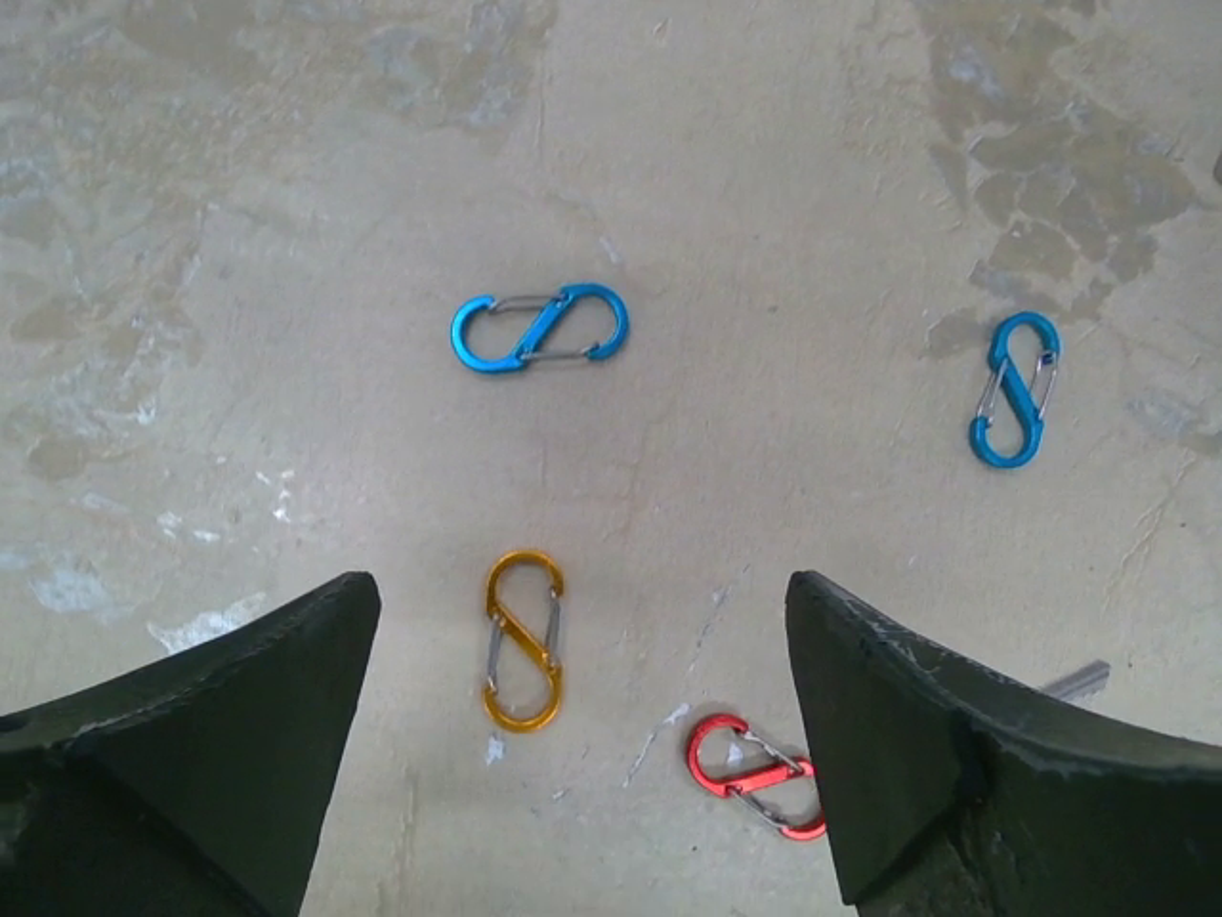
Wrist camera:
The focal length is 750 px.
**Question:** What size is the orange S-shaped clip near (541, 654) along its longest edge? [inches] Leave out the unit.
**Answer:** 2.0

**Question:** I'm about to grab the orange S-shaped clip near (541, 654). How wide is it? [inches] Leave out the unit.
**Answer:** 0.8

